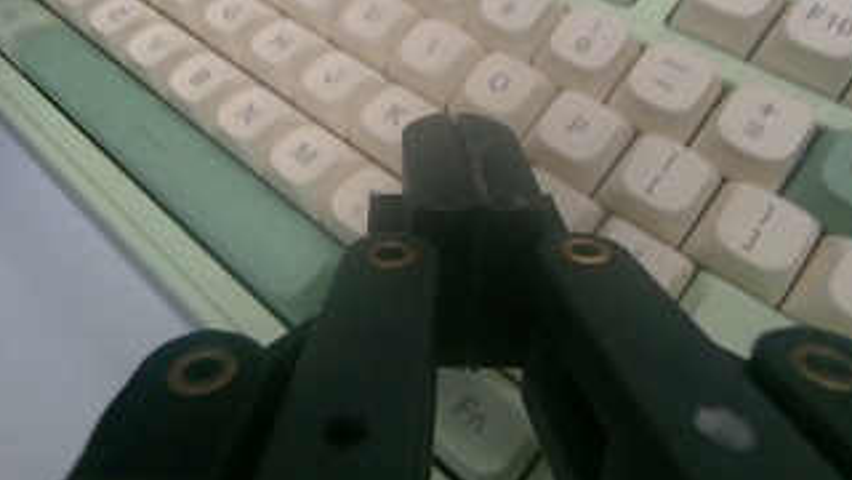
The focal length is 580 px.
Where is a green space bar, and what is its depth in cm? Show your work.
Location: (278, 252)
Edge pixels: (152, 195), (203, 137)
Span in pixels = sqrt((203 - 152)**2 + (195 - 137)**2) = 77 px
True span ~ 1.7 cm
Depth = focal length * true span / span in pixels = 580 * 1.7 / 77 = 12.8 cm
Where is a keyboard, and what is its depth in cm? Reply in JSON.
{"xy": [211, 28], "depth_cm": 14.9}
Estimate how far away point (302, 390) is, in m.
0.05
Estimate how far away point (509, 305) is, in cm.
7.9
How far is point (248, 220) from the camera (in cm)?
12.2
